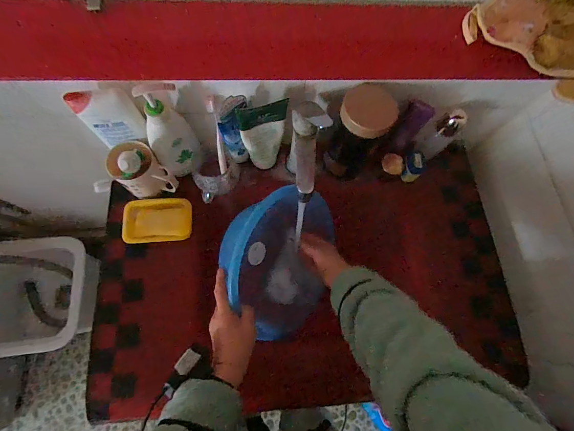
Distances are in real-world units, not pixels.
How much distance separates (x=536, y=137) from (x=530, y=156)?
0.125 feet

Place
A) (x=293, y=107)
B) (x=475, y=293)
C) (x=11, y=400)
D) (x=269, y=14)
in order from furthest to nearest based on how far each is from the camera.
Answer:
(x=11, y=400) → (x=475, y=293) → (x=293, y=107) → (x=269, y=14)

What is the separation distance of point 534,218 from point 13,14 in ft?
2.85

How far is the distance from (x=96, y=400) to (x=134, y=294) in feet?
0.58

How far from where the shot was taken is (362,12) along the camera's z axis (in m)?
0.36

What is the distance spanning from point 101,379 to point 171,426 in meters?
0.26

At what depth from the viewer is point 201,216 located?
0.61 metres

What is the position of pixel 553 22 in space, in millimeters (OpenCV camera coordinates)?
(315, -228, 347)

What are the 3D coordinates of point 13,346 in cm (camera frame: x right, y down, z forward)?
(-96.4, 46.0, 103.3)

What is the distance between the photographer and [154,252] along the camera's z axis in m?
0.58

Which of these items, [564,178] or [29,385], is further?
[29,385]

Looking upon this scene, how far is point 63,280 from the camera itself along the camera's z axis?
1110 mm

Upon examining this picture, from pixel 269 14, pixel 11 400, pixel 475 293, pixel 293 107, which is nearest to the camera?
pixel 269 14

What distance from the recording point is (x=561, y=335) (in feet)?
1.80

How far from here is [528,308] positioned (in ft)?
1.99

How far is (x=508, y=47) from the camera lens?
342 mm

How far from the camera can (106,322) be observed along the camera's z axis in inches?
20.94

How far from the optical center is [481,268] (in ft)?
1.98

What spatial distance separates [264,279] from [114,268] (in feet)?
0.95

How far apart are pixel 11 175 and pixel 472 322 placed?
1.33 metres

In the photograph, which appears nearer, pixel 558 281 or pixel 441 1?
pixel 441 1

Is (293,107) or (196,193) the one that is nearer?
(293,107)

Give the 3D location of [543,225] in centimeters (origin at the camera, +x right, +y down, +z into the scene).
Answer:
(50.1, 2.0, 57.4)
